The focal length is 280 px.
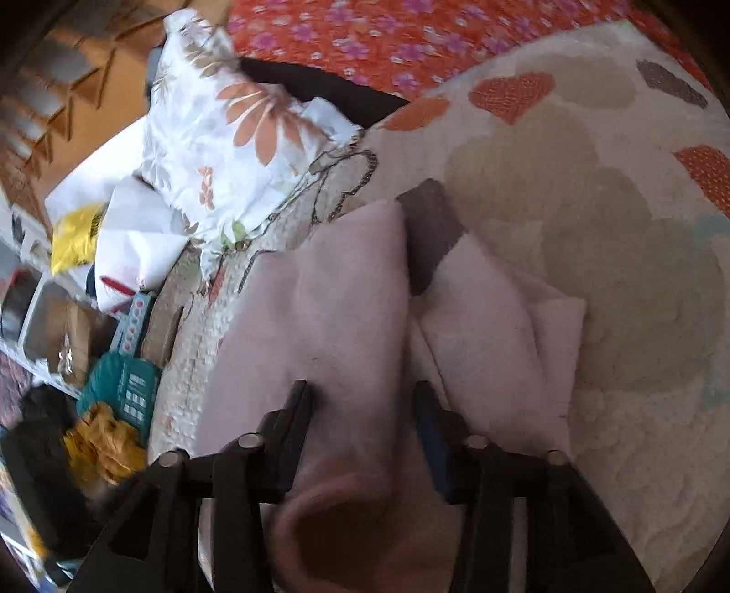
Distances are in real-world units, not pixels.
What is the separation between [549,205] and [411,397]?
0.419 ft

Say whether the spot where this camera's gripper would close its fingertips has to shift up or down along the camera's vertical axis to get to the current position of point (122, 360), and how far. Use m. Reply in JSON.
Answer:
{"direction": "down", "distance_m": 0.106}

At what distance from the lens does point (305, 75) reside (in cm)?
28.4

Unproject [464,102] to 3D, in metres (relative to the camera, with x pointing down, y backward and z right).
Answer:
(-0.198, -0.195, 0.097)

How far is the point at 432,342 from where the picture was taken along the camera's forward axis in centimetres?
11.3

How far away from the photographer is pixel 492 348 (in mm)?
95

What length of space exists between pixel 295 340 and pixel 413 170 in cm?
16.8

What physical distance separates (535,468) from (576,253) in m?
0.105

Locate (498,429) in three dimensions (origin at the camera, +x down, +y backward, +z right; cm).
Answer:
(4.1, -8.4, 4.8)

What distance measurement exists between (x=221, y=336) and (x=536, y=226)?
422mm

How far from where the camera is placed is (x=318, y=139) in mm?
324

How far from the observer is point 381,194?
0.741 feet

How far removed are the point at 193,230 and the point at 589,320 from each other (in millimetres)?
625

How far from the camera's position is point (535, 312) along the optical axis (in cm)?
9.4

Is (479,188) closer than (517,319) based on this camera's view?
No

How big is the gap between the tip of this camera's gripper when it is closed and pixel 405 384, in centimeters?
2.7

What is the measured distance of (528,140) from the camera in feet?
0.452

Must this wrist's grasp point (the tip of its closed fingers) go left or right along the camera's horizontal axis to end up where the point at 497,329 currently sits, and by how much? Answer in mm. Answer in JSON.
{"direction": "right", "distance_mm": 50}

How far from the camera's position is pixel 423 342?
0.373 ft

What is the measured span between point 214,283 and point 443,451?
553 millimetres

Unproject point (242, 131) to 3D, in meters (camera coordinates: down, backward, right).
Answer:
(-0.245, -0.296, -0.160)

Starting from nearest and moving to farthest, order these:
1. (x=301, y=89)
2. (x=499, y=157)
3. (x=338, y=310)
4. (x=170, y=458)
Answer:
(x=170, y=458)
(x=338, y=310)
(x=499, y=157)
(x=301, y=89)

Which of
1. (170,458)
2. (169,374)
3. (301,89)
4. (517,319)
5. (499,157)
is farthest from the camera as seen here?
(169,374)

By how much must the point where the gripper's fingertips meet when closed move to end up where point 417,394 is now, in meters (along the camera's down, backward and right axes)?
(-0.007, 0.030, 0.020)

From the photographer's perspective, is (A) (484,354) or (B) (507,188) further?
(B) (507,188)

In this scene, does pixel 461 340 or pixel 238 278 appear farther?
pixel 238 278

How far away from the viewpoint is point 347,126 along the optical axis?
32.7 centimetres
